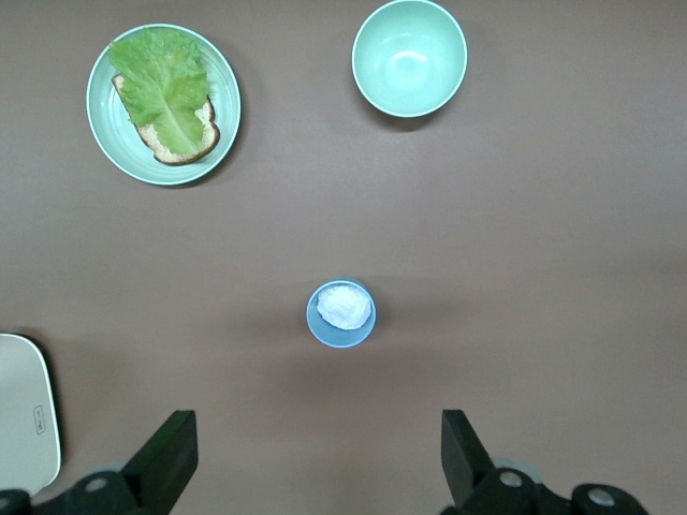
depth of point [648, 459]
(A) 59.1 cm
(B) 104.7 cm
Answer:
(A) 59.1 cm
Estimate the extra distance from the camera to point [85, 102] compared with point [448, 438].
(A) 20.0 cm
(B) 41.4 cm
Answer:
(B) 41.4 cm
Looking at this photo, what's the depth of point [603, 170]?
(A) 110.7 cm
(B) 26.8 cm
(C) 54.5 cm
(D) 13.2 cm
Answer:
(C) 54.5 cm
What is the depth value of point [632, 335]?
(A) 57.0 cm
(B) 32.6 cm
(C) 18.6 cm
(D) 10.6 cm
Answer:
(A) 57.0 cm
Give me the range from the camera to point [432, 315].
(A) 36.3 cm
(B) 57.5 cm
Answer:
(B) 57.5 cm
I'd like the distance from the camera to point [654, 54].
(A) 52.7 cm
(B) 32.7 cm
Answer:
(A) 52.7 cm
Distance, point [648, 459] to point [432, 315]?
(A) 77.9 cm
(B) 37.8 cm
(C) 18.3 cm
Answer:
(B) 37.8 cm
